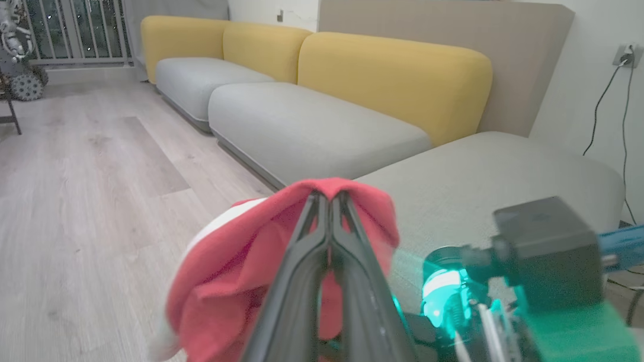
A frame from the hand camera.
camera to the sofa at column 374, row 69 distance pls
Roughly 4.8 feet from the viewpoint.
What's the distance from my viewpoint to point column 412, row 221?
Its depth is about 1.9 feet.
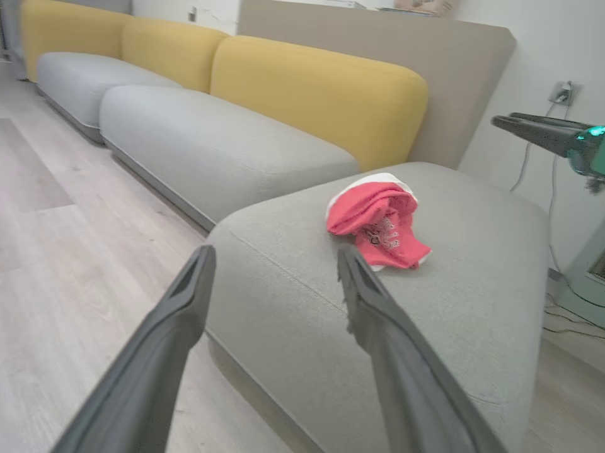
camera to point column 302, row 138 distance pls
Roughly 3.8 feet from the viewpoint.
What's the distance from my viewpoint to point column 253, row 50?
Its depth is about 5.1 feet.
